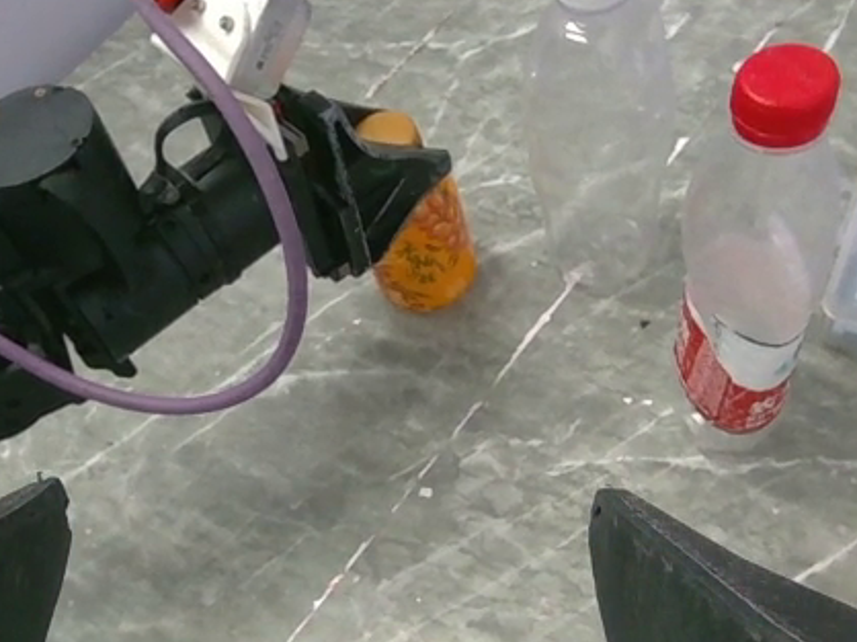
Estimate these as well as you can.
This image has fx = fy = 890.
Say right or left: which way should the red cap located at 786,78 move to be centred horizontally in this photo?
Answer: left
Is the width of the red cap located at 786,78 too great for fingers that open to 0.5 inches?
Answer: yes
